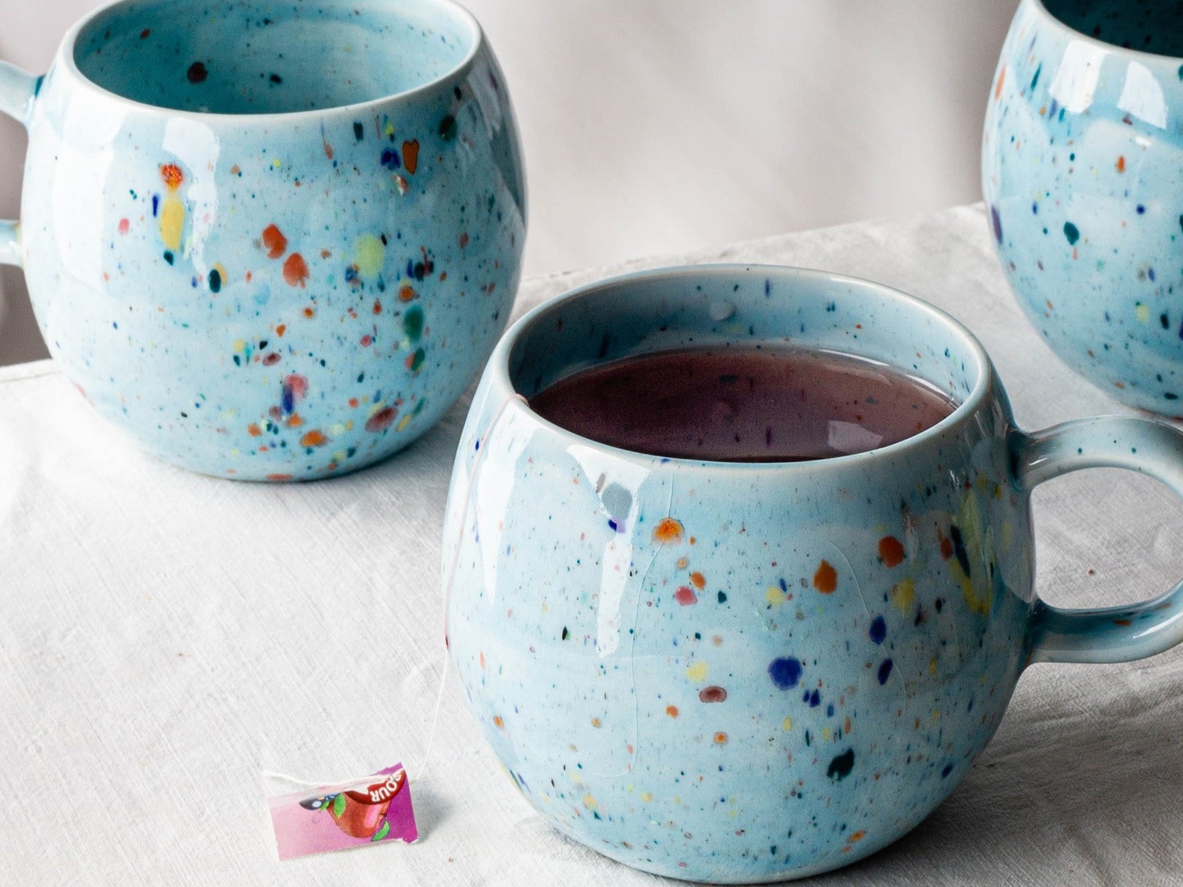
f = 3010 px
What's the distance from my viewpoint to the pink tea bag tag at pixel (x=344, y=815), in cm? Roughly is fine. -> Maybe 51 cm.
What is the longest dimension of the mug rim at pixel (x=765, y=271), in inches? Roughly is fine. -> Roughly 3 in at its longest.
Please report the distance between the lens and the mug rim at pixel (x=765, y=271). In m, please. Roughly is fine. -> Approximately 0.52 m.
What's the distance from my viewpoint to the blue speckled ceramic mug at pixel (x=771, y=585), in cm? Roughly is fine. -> The blue speckled ceramic mug at pixel (x=771, y=585) sits about 46 cm away.
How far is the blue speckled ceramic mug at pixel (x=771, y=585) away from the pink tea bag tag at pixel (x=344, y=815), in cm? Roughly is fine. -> Straight line: 10 cm.
